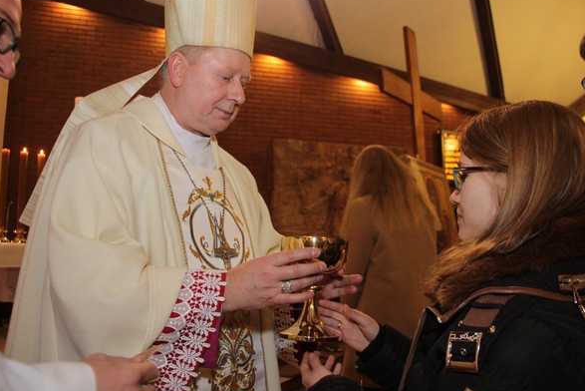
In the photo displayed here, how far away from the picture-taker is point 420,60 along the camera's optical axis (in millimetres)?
10237

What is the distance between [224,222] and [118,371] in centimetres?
100

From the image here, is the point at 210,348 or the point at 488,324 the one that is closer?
the point at 488,324

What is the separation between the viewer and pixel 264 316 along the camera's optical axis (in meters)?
2.08

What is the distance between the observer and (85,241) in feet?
4.88

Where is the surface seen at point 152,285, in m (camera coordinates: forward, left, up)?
(1.49, 0.39, -0.25)

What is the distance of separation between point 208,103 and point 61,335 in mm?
952

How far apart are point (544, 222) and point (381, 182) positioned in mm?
2151

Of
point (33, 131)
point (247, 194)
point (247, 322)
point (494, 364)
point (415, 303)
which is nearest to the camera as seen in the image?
point (494, 364)

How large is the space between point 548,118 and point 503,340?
0.60 meters

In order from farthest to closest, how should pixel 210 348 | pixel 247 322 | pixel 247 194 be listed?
pixel 247 194 → pixel 247 322 → pixel 210 348

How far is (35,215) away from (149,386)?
2.70 feet

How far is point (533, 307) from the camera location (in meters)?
1.14

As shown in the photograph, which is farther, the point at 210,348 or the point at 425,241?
the point at 425,241

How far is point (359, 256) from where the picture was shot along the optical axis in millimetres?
3344

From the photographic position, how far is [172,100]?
6.83ft

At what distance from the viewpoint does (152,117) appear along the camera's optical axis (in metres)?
2.04

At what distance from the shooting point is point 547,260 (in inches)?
47.7

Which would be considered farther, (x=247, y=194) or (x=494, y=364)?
(x=247, y=194)

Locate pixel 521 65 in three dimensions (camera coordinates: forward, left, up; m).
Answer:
(10.01, -4.33, 2.46)

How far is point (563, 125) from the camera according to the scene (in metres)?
1.35

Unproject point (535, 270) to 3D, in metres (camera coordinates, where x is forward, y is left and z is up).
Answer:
(1.21, -0.56, -0.17)

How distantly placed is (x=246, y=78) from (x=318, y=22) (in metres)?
8.18
